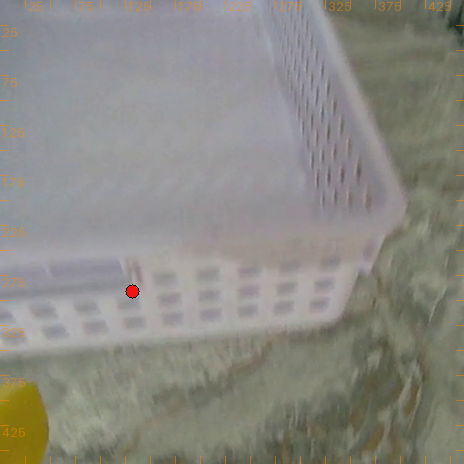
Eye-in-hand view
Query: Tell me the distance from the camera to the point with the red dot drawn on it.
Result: Close to 175 mm.
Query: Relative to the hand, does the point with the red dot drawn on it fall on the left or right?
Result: Left for the point with the red dot drawn on it.
